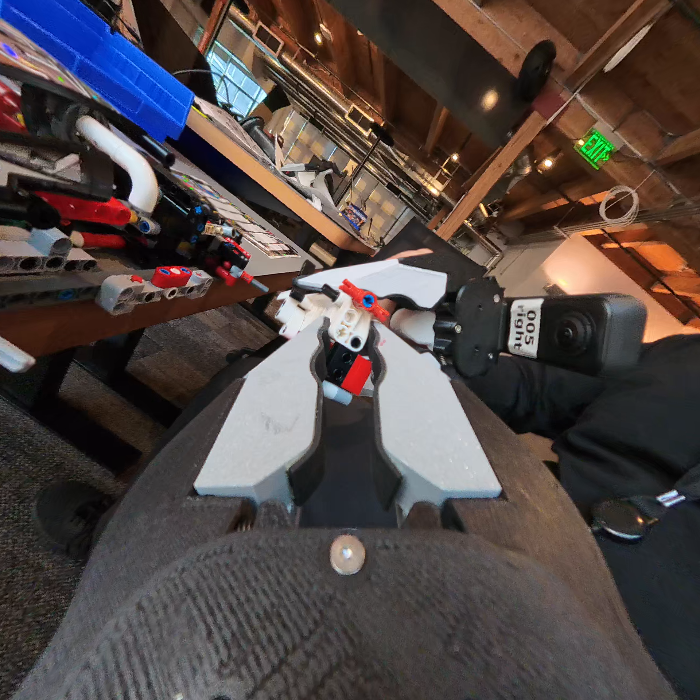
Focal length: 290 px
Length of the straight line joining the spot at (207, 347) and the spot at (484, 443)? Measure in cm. ~137.8 cm.
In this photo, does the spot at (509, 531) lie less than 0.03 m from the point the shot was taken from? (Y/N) N.
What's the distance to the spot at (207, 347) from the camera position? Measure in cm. ~128.5 cm.
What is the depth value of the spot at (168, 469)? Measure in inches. ~2.6 in.
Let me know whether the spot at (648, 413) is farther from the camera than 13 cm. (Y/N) Y.
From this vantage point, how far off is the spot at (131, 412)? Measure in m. ~0.845 m.
